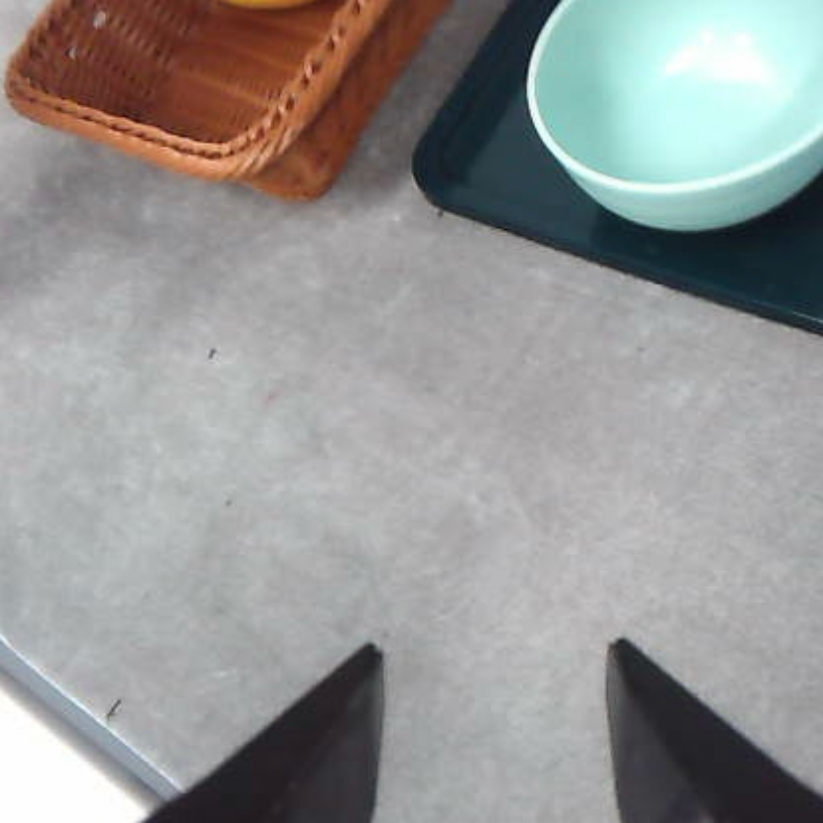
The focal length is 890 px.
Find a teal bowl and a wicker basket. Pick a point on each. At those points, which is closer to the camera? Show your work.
Teal bowl: at (694, 102), depth ≈ 36.2 cm
Wicker basket: at (199, 86), depth ≈ 47.0 cm
Compare the depths: 36.2 < 47.0
Answer: teal bowl
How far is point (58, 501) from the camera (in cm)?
40.4
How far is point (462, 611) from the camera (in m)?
0.322
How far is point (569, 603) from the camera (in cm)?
31.0
